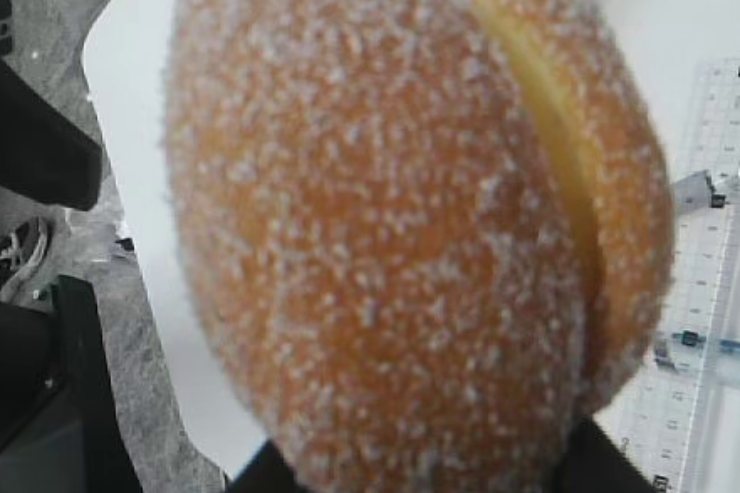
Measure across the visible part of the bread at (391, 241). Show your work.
Real span ≈ 5.2 cm
Edges: (205, 326), (648, 125)
Span in the image = sqrt((648 - 205)^2 + (326 - 125)^2) = 486 px
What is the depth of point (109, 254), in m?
1.82
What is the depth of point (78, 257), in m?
1.91
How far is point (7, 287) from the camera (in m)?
2.07
